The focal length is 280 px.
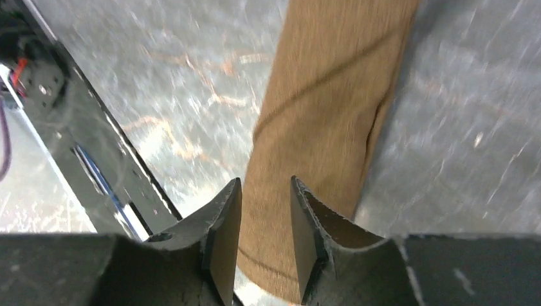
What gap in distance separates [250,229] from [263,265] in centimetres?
2.9

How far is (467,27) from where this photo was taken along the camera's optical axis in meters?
0.159

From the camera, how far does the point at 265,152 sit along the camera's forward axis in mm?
184

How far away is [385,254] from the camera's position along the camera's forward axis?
0.035m

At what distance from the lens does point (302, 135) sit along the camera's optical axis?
0.570ft

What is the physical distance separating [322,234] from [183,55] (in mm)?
223

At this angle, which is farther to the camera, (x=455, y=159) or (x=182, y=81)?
(x=182, y=81)

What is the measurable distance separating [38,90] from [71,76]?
0.184 feet

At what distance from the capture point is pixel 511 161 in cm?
15.7

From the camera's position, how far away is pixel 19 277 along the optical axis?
0.031 metres

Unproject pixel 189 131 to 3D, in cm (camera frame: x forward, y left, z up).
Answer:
(25.4, 7.4, 2.0)

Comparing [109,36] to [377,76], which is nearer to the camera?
[377,76]

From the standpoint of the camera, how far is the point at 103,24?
11.29 inches

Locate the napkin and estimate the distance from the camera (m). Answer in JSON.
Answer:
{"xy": [332, 94], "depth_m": 0.164}

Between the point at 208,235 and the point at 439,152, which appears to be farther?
the point at 439,152

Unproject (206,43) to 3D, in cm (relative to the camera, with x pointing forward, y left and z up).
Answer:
(23.5, 5.4, 9.3)

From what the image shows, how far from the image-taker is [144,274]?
38mm

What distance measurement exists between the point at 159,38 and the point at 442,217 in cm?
27.1
